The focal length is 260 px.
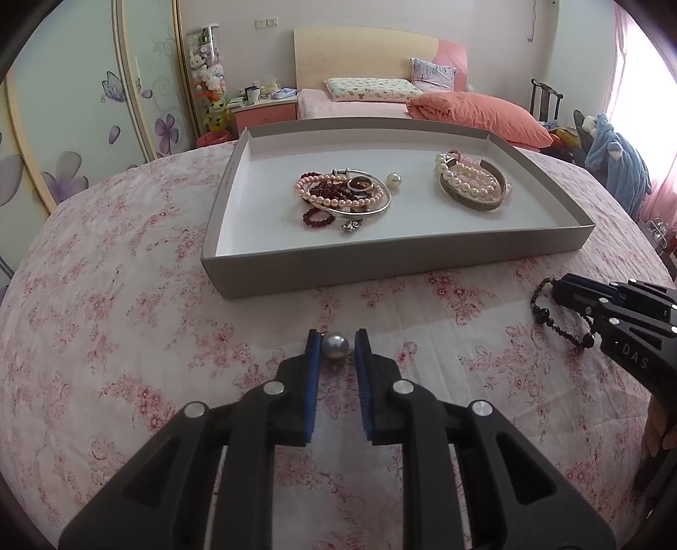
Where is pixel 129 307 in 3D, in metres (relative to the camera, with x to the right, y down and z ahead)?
(-0.146, 0.022, 0.138)

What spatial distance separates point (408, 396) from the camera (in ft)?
0.230

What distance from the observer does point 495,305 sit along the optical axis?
143mm

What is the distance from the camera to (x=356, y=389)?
0.376 ft

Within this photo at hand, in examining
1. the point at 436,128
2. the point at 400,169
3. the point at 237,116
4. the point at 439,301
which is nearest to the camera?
the point at 439,301

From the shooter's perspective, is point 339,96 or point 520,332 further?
point 339,96

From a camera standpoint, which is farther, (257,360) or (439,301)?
(439,301)

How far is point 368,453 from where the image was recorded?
0.095 m

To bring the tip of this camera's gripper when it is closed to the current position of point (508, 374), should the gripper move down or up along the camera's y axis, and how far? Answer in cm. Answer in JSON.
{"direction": "down", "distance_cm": 2.0}

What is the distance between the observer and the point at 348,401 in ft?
0.362

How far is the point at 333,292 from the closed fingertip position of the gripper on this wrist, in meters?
0.032

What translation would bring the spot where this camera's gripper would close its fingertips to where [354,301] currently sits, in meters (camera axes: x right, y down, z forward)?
(0.010, -0.021, 0.015)

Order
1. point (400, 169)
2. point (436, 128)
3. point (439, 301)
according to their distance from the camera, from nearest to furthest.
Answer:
point (439, 301)
point (400, 169)
point (436, 128)

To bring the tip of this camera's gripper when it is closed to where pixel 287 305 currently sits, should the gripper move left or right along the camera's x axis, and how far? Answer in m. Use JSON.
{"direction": "left", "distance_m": 0.028}

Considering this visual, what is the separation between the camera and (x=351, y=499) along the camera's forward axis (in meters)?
0.080

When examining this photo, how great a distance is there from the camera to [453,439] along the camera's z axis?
0.193 ft

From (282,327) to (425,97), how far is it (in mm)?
1427

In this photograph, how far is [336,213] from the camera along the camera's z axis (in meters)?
0.180

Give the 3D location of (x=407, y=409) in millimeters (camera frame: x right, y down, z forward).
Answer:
(20, 39, 66)

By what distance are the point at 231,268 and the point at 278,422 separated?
8.4cm

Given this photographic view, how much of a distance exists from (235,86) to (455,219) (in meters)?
2.174

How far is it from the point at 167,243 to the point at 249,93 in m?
1.906

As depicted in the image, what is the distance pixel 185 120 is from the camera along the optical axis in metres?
1.498

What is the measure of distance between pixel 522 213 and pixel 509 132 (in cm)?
113.6

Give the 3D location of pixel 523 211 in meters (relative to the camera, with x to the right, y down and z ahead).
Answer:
(0.188, -0.065, 0.208)

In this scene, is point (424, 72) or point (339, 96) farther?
point (424, 72)

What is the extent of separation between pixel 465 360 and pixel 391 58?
2285 mm
